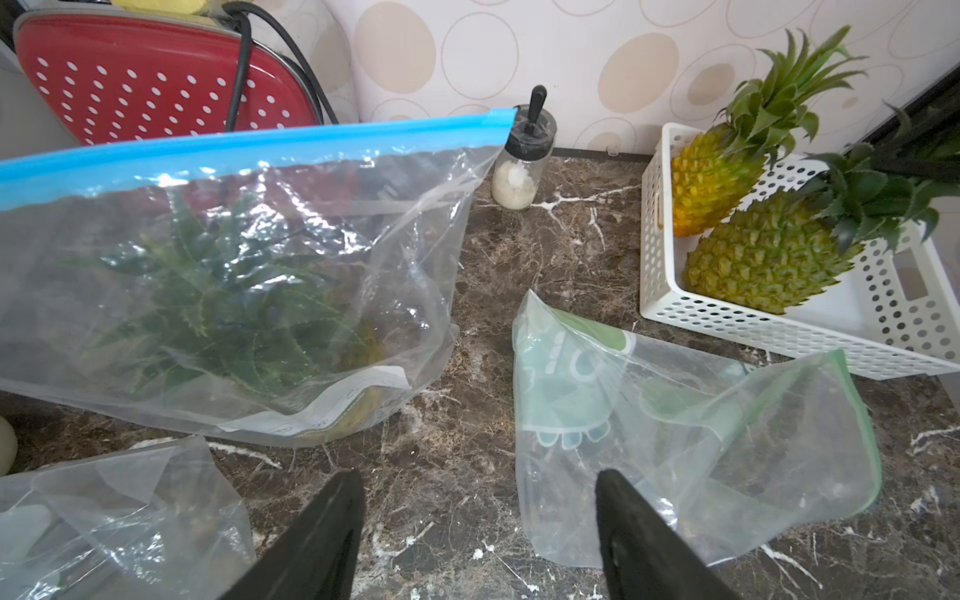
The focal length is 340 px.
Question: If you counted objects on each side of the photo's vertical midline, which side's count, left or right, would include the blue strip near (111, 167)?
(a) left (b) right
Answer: a

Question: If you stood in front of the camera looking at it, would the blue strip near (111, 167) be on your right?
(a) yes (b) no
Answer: a

